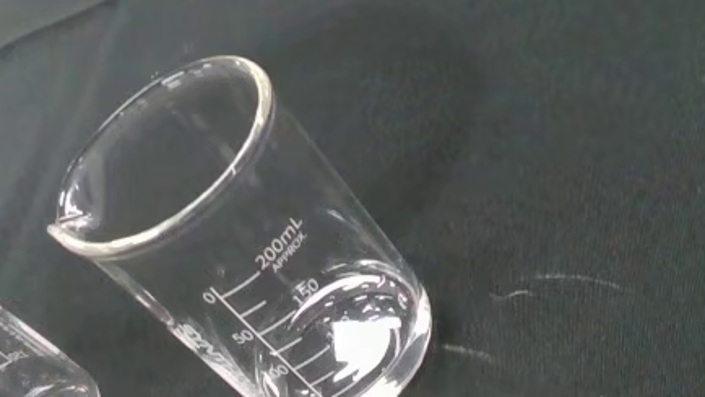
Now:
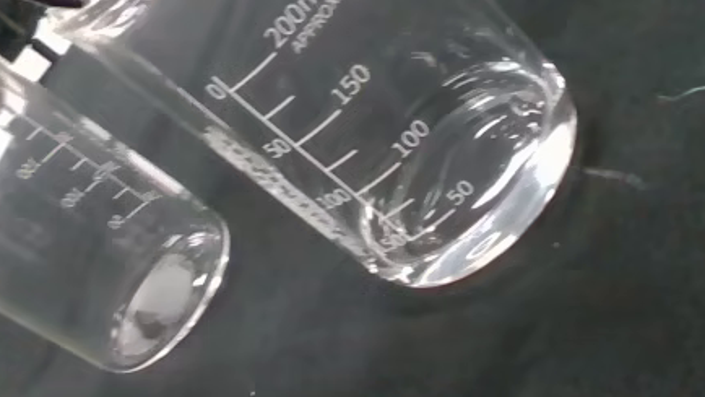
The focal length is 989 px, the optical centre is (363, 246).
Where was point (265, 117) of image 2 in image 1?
[241, 316]
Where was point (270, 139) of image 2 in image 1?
[239, 330]
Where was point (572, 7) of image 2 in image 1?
[407, 219]
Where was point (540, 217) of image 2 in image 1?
[413, 379]
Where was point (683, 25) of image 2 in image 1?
[498, 244]
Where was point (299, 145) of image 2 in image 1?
[261, 335]
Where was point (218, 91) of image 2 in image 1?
[211, 298]
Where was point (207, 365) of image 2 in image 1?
out of view
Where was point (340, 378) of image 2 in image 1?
out of view
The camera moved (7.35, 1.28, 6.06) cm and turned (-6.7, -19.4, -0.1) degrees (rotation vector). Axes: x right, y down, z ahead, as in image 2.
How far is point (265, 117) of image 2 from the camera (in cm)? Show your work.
In image 1: (241, 316)
Lens distortion: small
With the camera's turn undone = (241, 316) rotated by (6.7, 19.4, 0.1) degrees = (580, 199)
Shift in x = 580 - 265 = 315 px
Pixels from centre = 580 - 363 = 217 px
Depth = (focal length · move right - pixels from centre · move ahead) / shift = (989 · 7.35 - 217 · 6.06) / 315 = (7269.15 - 1315.02) / 315 = 5954.13 / 315 = 18.9 cm
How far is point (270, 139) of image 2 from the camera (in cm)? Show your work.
In image 1: (239, 330)
Lens distortion: small
With the camera's turn undone = (239, 330) rotated by (6.7, 19.4, 0.1) degrees = (578, 213)
Shift in x = 578 - 270 = 308 px
Pixels from centre = 578 - 363 = 215 px
Depth = (focal length · move right - pixels from centre · move ahead) / shift = (989 · 7.35 - 215 · 6.06) / 308 = (7269.15 - 1302.9) / 308 = 5966.25 / 308 = 19.4 cm
